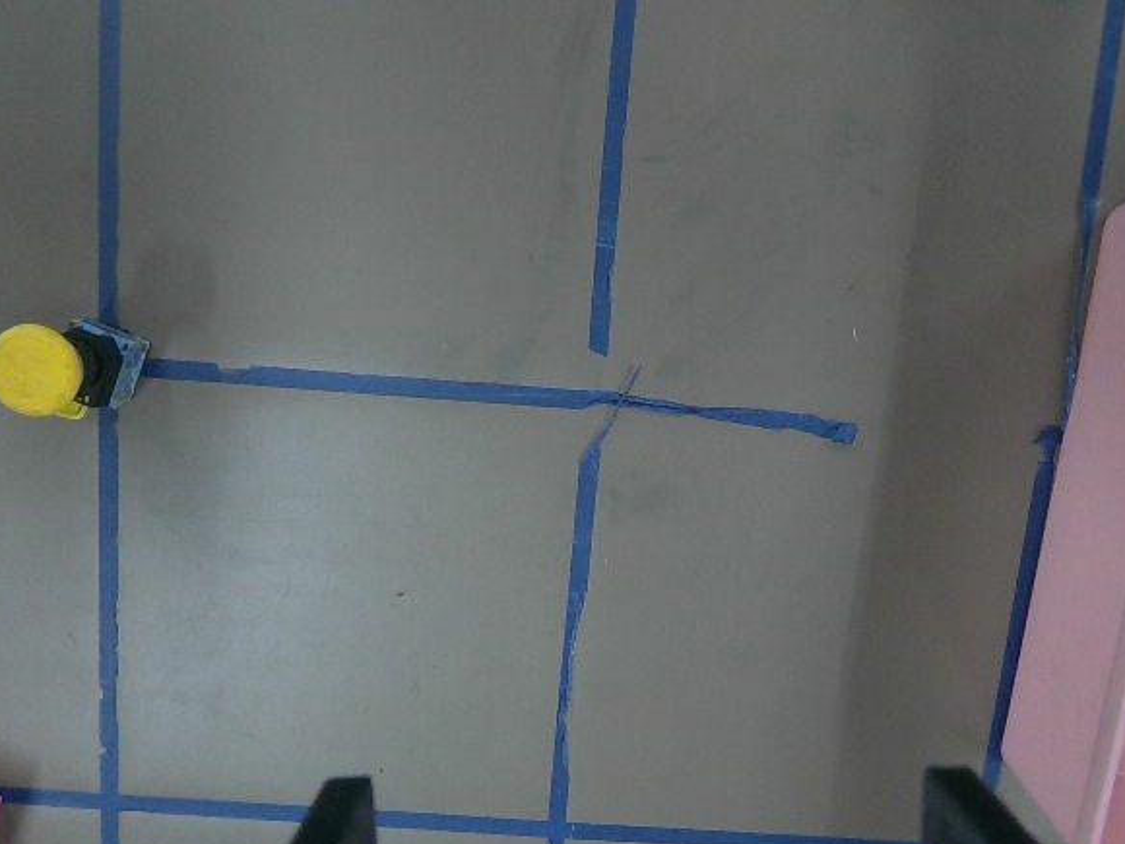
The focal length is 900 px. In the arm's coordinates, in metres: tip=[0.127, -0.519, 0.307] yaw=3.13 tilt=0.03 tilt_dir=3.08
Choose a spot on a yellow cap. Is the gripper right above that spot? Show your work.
Yellow cap: pixel (35, 373)
Going straight down, the gripper lands at: (587, 519)
Error right in the picture ≈ -0.228 m
Error up in the picture ≈ 0.080 m
Picture right, in the arm's axes = (cos(yaw), sin(yaw)) = (cos(3.13), sin(3.13)) = (-1.000, 0.012)
Picture up, in the arm's axes = (-sin(yaw), cos(yaw)) = (-0.012, -1.000)
Move = error right * picture right + error up * picture up = -0.228 * (-1.000, 0.012) + 0.080 * (-0.012, -1.000) = (0.227, -0.083) m
Target = tip + move = (0.127, -0.519) + (0.227, -0.083) = (0.354, -0.602) m
Distance to move = sqrt(0.227^2 + (-0.083)^2) = 0.242 m
Lined up (within 0.02 m)? 0.242 >= 0.02, so no
